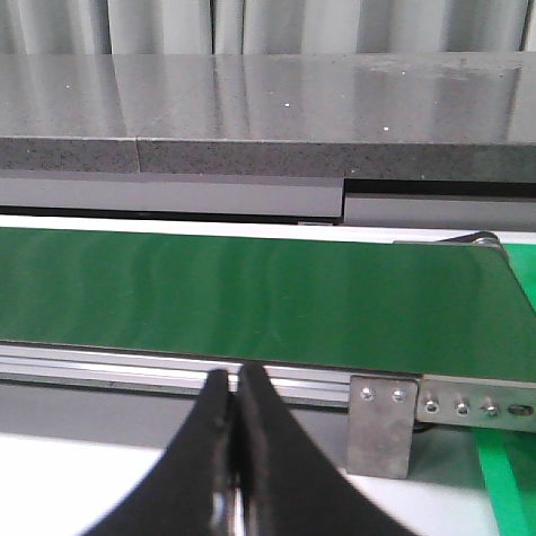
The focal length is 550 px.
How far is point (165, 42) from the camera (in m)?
1.22
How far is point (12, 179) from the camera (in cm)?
65.5
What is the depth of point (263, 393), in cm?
9.9
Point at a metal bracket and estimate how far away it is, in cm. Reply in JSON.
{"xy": [381, 400], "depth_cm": 29.3}
